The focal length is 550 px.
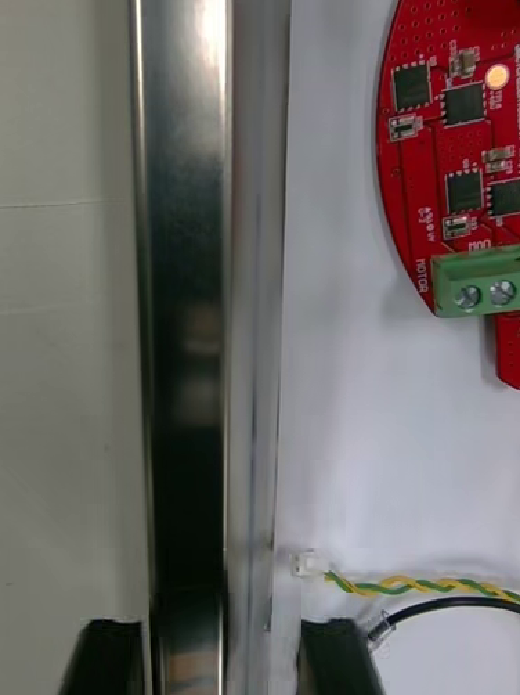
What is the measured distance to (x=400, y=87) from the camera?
0.296 ft

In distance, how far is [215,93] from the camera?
0.061 m

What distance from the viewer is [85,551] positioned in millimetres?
111

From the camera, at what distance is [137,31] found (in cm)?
5.9

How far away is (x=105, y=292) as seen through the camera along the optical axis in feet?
0.318

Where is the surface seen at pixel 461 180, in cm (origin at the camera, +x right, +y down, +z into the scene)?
(3.3, -2.8, 9.4)

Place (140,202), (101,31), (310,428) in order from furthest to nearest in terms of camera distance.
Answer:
(310,428) → (101,31) → (140,202)

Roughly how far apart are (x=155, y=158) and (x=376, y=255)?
1.94 inches

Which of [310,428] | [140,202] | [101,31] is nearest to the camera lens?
[140,202]

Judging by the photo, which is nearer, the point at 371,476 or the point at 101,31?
the point at 101,31

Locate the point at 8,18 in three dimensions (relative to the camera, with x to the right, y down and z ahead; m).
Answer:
(-0.039, -0.051, 0.084)

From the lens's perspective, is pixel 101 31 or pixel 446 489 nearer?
pixel 101 31

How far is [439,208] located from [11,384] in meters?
0.083

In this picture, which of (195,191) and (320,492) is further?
(320,492)

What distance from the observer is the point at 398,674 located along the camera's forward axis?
126 millimetres

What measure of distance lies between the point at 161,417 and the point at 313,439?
0.146 feet

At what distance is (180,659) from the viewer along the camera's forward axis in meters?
0.080

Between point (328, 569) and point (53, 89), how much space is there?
10.5 cm

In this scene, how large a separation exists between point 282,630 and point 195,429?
0.072 m

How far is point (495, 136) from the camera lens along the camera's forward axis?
92 mm

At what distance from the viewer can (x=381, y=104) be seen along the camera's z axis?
0.091 m

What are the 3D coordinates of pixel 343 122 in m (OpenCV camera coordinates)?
(0.014, -0.037, 0.092)

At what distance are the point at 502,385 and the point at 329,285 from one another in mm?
40
